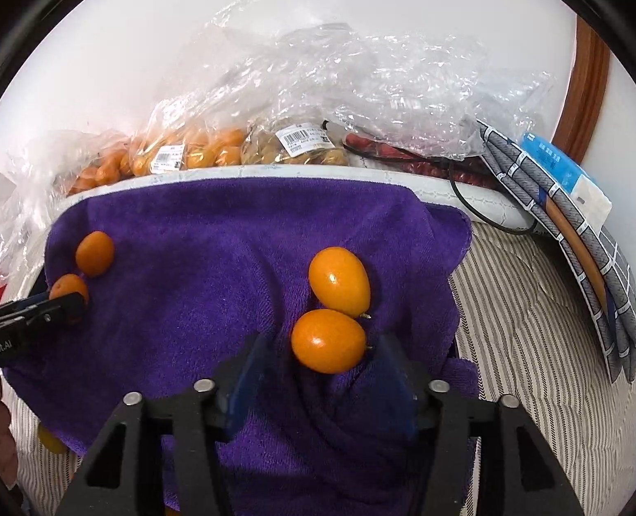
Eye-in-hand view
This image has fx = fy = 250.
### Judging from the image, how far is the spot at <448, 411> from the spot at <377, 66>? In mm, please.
318 mm

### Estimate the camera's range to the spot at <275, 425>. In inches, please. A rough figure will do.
4 in

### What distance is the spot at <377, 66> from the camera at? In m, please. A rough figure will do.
0.22 m

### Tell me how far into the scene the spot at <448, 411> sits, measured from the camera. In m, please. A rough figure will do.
0.06 m

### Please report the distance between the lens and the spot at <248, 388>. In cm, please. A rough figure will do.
8 cm

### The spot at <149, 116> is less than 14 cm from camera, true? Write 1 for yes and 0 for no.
0

